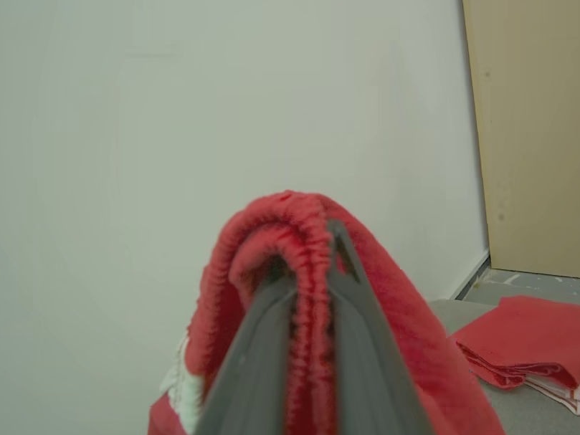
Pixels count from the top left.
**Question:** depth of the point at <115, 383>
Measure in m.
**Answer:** 0.450 m

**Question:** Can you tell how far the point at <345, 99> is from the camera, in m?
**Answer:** 0.706 m

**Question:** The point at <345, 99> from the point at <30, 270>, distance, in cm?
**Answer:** 58.2 cm

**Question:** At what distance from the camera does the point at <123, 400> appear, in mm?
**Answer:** 458 mm

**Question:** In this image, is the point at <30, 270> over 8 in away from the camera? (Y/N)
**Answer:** Y

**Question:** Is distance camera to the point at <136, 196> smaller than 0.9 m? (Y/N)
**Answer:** Y

